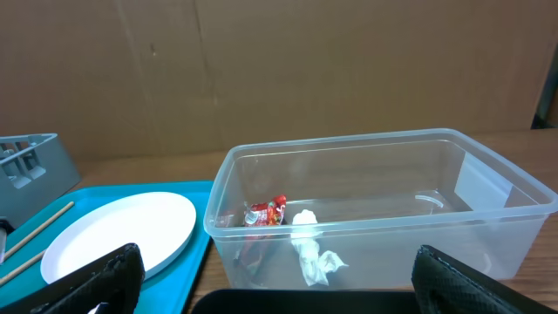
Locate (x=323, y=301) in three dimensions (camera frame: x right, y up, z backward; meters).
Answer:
(0.041, -0.130, -0.251)

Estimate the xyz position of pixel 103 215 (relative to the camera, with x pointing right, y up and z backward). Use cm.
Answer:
(-26.3, -9.1, -42.7)

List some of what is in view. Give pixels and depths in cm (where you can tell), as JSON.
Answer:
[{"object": "clear tub", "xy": [384, 201]}, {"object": "cardboard wall", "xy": [279, 70], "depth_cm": 56.9}, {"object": "large plate", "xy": [123, 230], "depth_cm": 40.8}, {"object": "tissue", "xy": [309, 249], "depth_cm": 26.5}, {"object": "red wrapper", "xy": [266, 212], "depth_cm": 39.4}]

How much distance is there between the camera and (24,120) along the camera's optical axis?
0.631m

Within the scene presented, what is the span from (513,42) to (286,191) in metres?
0.526

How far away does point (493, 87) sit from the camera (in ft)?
1.887

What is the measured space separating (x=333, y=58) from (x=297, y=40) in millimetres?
78

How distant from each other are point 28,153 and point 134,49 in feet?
0.869

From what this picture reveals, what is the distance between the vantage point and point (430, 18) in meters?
0.522

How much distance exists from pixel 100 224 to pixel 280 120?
1.249 ft

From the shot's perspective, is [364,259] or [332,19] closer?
[364,259]

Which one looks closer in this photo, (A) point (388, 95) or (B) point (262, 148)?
(B) point (262, 148)

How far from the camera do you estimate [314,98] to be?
23.39 inches

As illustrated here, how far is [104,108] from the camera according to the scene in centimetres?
61.4

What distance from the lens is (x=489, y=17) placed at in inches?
20.43

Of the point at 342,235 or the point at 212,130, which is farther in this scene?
the point at 212,130

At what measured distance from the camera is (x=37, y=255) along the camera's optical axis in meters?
0.372

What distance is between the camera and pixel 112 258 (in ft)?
0.262
